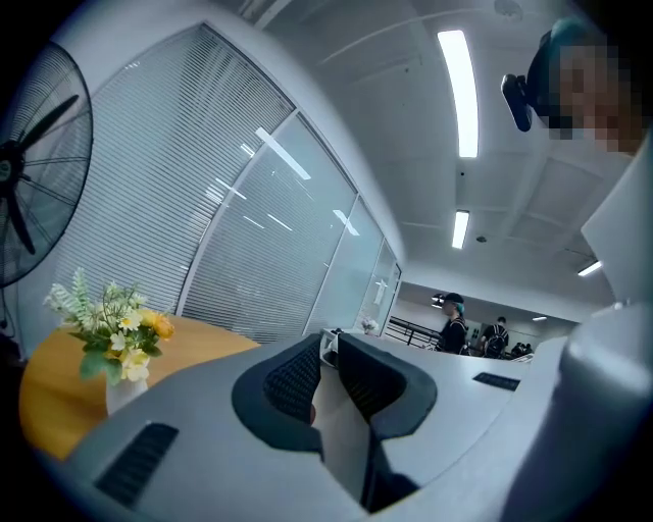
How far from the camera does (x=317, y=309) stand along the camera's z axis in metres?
1.513

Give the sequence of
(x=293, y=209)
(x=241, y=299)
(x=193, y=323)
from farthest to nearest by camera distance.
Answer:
(x=293, y=209), (x=241, y=299), (x=193, y=323)

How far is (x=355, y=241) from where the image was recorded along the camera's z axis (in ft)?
5.917

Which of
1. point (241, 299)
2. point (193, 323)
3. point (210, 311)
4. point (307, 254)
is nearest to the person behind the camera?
point (193, 323)

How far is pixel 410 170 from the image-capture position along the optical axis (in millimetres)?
2140

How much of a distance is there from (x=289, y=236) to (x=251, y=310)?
0.603m

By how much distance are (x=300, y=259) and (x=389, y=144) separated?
2145 mm

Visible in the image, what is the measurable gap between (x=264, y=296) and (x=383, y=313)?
292.0 centimetres

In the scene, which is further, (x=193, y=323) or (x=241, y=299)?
(x=241, y=299)

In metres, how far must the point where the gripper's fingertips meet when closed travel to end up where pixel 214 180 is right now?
0.956

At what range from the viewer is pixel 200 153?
563 millimetres

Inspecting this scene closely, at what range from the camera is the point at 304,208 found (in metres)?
1.167

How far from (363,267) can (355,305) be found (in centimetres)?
55.3

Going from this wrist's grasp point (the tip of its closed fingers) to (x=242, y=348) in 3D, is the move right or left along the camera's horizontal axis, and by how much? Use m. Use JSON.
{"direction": "left", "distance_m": 0.424}

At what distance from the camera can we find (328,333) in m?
1.580

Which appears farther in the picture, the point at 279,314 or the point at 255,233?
the point at 279,314

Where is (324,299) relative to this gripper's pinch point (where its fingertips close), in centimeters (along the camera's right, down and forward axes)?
(-3.4, 35.6, 146.5)

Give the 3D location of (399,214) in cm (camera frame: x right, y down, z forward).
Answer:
(144.7, -91.9, 286.8)

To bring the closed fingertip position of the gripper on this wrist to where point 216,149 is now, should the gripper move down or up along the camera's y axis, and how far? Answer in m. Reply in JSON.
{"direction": "up", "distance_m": 0.654}

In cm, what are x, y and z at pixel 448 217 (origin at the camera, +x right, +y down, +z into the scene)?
(250.2, -88.2, 265.1)

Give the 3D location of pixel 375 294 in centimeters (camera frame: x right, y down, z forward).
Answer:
(85.9, 60.5, 262.6)

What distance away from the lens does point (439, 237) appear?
3.336m

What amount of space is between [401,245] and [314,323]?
2.695 m

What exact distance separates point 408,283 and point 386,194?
109.37 inches

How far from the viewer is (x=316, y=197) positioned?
1233 millimetres

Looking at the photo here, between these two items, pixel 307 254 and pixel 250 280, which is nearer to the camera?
pixel 250 280

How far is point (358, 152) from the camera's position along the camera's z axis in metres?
1.548
